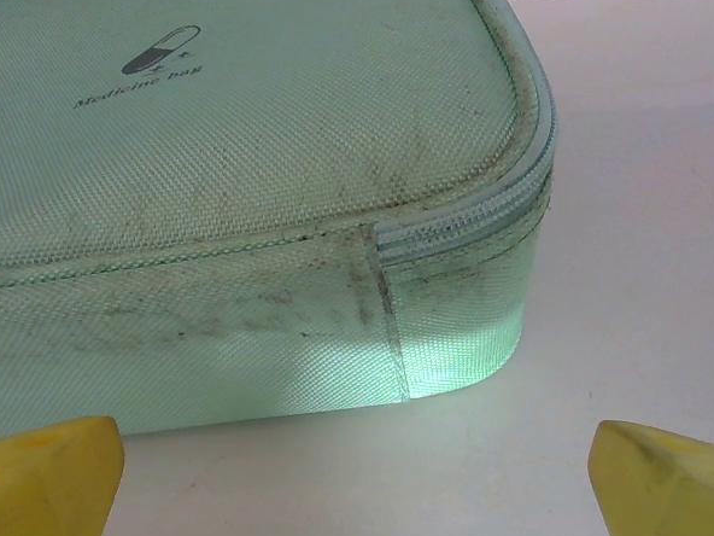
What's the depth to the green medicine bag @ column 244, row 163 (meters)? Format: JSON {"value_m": 0.121}
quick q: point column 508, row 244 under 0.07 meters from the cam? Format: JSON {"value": false}
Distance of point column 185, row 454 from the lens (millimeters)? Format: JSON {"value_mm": 166}
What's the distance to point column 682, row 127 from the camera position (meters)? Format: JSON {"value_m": 0.239}
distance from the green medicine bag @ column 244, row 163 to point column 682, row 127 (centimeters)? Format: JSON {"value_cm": 23.0}
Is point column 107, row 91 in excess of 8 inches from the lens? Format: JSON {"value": false}
